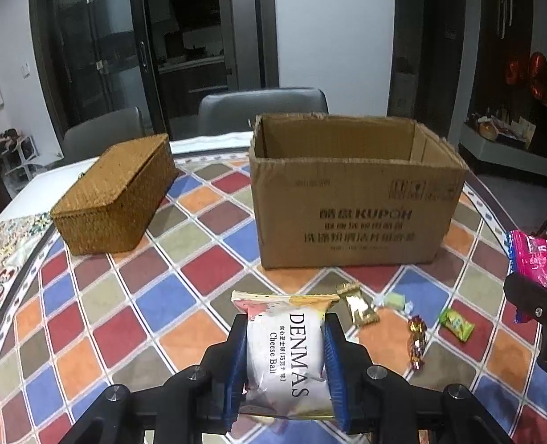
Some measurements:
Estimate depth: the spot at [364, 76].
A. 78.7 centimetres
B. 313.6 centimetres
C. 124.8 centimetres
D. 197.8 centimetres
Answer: C
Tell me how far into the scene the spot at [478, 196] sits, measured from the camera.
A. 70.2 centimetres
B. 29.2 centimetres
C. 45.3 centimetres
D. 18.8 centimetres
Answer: C
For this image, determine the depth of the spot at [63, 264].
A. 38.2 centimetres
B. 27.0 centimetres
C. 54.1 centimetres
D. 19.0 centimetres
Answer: A
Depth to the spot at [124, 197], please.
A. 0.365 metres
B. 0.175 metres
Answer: A
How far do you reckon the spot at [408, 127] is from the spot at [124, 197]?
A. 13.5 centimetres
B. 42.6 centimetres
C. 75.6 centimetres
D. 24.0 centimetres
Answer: B
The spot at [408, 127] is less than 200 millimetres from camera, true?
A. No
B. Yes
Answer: A
